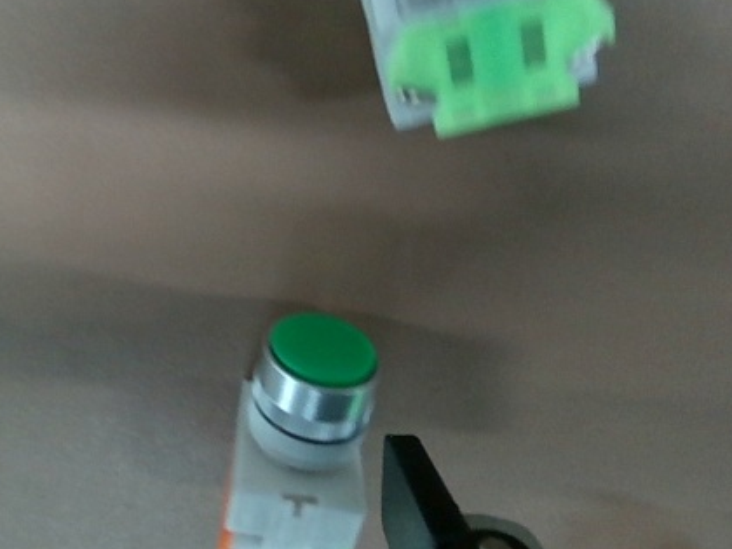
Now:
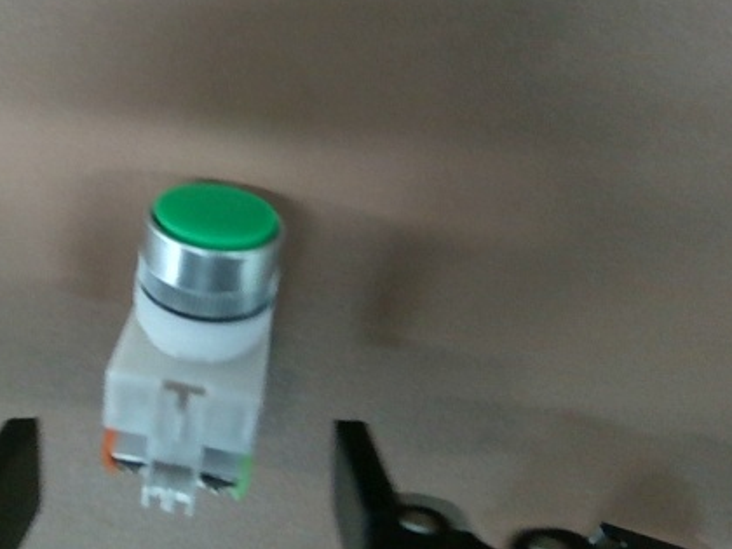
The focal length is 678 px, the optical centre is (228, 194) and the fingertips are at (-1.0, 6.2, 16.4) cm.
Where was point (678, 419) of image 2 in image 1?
[696, 497]
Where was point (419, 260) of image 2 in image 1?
[474, 369]
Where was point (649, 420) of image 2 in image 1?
[671, 498]
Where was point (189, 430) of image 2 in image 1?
[301, 532]
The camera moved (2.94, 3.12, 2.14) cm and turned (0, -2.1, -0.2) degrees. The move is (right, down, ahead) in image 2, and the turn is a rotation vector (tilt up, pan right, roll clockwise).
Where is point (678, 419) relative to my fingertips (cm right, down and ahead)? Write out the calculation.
Match in image 1: (696, 497)
Lens distortion: small
Without the rotation = (696, 497) rotated by (0, 2.1, 0.2) degrees = (733, 507)
Parallax in y = 507 − 419 = 88 px
Pixels from centre = 507 − 194 = 313 px
Depth = (focal length × move down − pixels from centre × move ahead) / parallax = (678 × 3.12 − 313 × 2.14) / 88 = (2115.36 − 669.82) / 88 = 1445.54 / 88 = 16.4 cm
Right of the camera = (x − centre x) × depth / focal length = (678 − 228) × 16.4 / 678 = 10.9 cm
Down from the camera = (y − centre y) × depth / focal length = (419 − 194) × 16.4 / 678 = 5.4 cm
Offset = (right, down, depth) − fingertips = (10.9, 5.4, 16.4) − (-1.0, 6.2, 16.4) = (11.9, -0.8, 0.0) cm
Between the fingers? no
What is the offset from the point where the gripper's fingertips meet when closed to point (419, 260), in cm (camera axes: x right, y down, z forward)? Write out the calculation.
Match in image 1: (474, 369)
Lens distortion: small
Without the rotation = (474, 369) rotated by (0, 2.1, 0.2) degrees = (502, 372)
Parallax in y = 372 − 260 = 112 px
Pixels from centre = 372 − 194 = 178 px
Depth = (focal length × move down − pixels from centre × move ahead) / parallax = (678 × 3.12 − 178 × 2.14) / 112 = (2115.36 − 380.92) / 112 = 1734.44 / 112 = 15.5 cm
Right of the camera = (x − centre x) × depth / focal length = (419 − 228) × 15.5 / 678 = 4.4 cm
Down from the camera = (y − centre y) × depth / focal length = (260 − 194) × 15.5 / 678 = 1.5 cm
Offset = (right, down, depth) − fingertips = (4.4, 1.5, 15.5) − (-1.0, 6.2, 16.4) = (5.4, -4.7, -0.9) cm
Between the fingers? no
